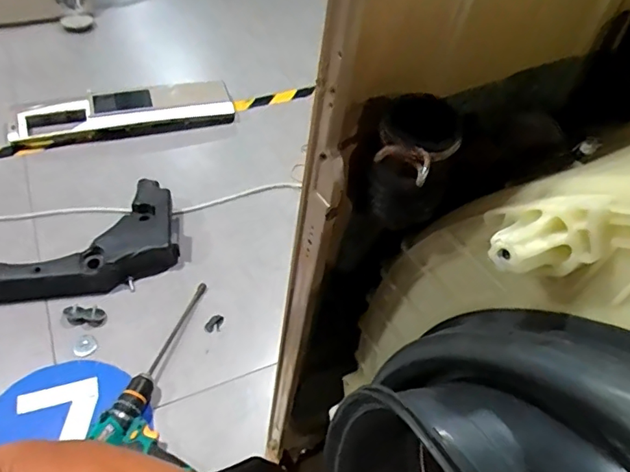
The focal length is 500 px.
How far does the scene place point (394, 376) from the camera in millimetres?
351

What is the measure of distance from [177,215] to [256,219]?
18.3 cm

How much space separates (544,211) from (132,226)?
2.959ft

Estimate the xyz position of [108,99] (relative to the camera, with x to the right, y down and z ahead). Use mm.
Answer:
(-538, -355, 1267)

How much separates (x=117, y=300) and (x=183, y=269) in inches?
5.62

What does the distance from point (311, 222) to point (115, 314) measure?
0.727 m

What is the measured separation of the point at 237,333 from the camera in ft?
3.122

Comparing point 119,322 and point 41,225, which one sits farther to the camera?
point 41,225

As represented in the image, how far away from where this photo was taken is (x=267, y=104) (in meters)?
1.394

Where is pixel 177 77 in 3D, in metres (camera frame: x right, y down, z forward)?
(-0.515, -0.592, 1.840)

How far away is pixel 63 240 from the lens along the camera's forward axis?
1056 millimetres

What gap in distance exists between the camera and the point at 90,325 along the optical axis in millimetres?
921

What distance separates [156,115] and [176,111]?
0.169ft

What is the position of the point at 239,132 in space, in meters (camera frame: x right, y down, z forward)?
(-0.208, -0.282, 1.356)

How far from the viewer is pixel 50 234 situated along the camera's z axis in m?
1.043

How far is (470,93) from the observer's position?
36.4cm

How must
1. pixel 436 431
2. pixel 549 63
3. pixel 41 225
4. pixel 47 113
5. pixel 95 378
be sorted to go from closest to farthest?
pixel 436 431 → pixel 549 63 → pixel 95 378 → pixel 41 225 → pixel 47 113

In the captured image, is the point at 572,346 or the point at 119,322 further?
the point at 119,322

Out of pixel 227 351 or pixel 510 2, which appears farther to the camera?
pixel 227 351

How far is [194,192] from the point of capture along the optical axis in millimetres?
1331

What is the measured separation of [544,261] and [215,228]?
34.90 inches

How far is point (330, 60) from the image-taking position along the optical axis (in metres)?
0.257

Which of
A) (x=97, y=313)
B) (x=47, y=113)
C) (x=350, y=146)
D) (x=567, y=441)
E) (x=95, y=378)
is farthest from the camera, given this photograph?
(x=47, y=113)
